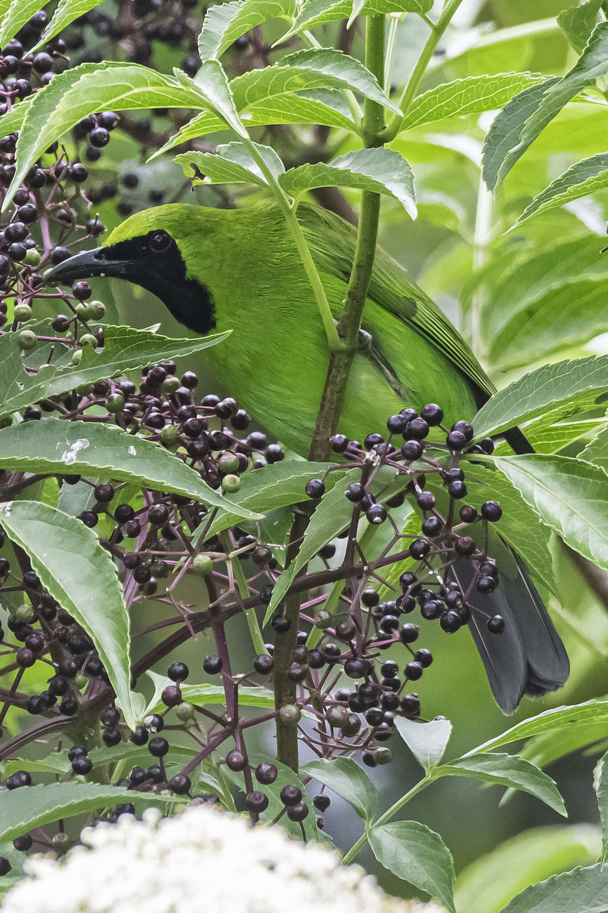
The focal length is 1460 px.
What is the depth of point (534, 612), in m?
0.520
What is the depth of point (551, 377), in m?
0.366
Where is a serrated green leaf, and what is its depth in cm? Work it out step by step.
Pixel: (309, 77)
Edge pixels: (230, 82), (375, 77)
Span in the image = sqrt((375 - 230)^2 + (82 - 77)^2) = 145 px
True span: about 3.4 cm
Depth = focal length * true span / span in the image = 1460 * 3.4 / 145 = 34.2 cm
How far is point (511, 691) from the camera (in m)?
0.501
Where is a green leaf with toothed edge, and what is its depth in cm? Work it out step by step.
Pixel: (318, 533)
Edge pixels: (263, 623), (358, 469)
Span in the image = sqrt((358 - 263)^2 + (623 - 469)^2) = 181 px
True span: about 4.5 cm
Depth = focal length * true span / span in the image = 1460 * 4.5 / 181 = 36.3 cm
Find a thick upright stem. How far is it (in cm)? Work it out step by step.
Pixel: (334, 372)
Edge pixels: (279, 755), (383, 15)
Span in the image = sqrt((383 - 279)^2 + (755 - 15)^2) = 747 px
True span: about 19.7 cm
Depth = focal length * true span / span in the image = 1460 * 19.7 / 747 = 38.5 cm
